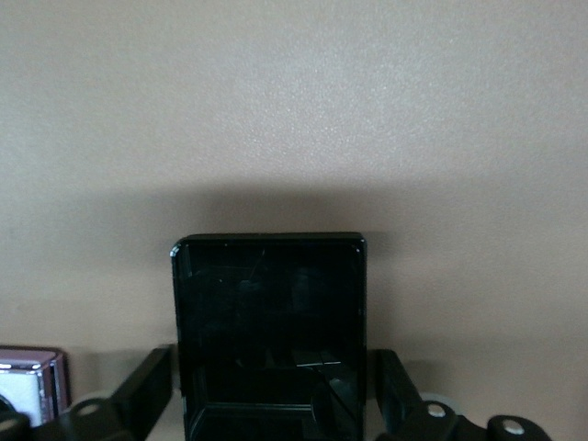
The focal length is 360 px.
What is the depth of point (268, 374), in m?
0.131
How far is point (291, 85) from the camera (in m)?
0.124
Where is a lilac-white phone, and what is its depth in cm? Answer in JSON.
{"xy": [32, 382], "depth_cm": 14.0}
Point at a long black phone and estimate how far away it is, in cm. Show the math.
Pixel: (267, 313)
Endpoints: (177, 337), (366, 337)
Span in the image = 366 - 177 = 189 px
Actual span ≈ 6.9 cm
Depth = focal length · actual span / span in the image = 360 · 6.9 / 189 = 13.1 cm
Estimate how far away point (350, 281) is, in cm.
12.4
